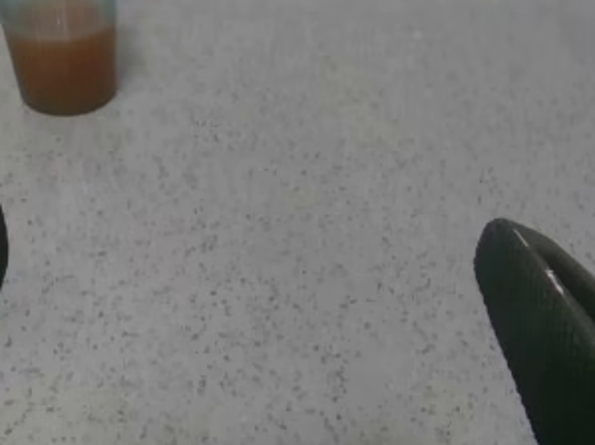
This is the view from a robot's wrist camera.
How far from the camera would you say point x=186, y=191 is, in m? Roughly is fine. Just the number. 0.40
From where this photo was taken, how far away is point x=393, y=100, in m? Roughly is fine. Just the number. 0.51
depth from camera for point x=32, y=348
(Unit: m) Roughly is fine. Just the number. 0.30
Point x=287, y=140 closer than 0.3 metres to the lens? no
